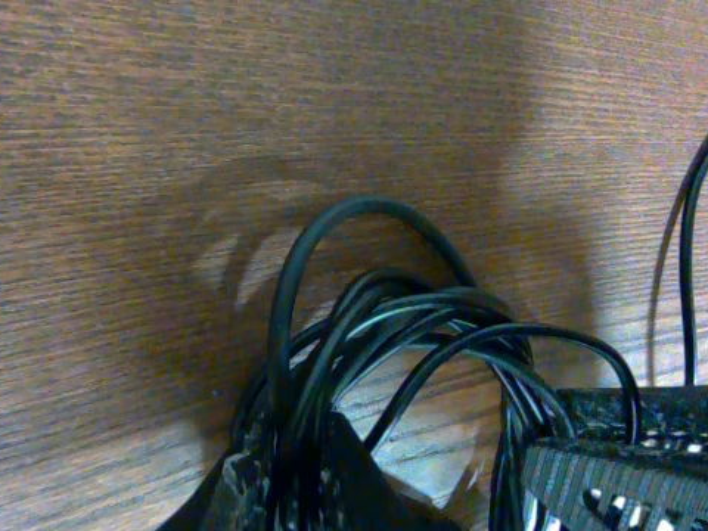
### how far between pixel (226, 307) and pixel (366, 500)
Report lengths in centimetres.
About 5.3 centimeters

### depth check: pixel (401, 27) beyond pixel (109, 167)?
Yes

### Give me the depth of pixel (6, 158). Report lengths in centimetres.
About 7.9 centimeters

### Determine whether pixel (226, 307) is located at a distance greater than 17 centimeters from the camera.
No

### Determine whether pixel (366, 500) is positioned at a distance of less than 4 centimeters from the camera.
No

